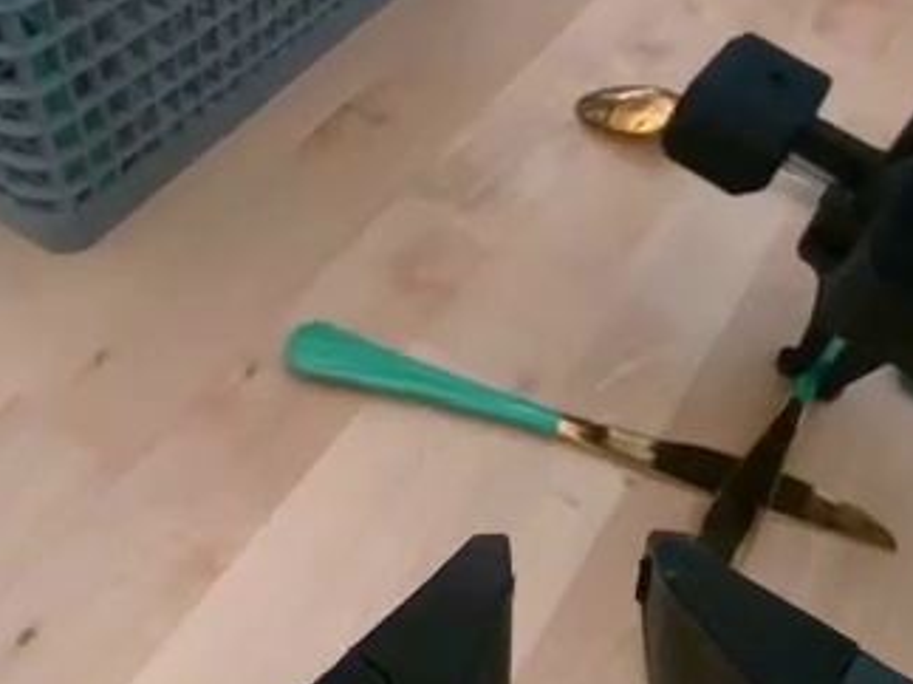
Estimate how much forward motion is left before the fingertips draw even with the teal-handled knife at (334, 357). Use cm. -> 21.3 cm
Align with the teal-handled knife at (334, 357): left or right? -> Left
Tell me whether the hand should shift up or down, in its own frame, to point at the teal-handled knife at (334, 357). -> Down
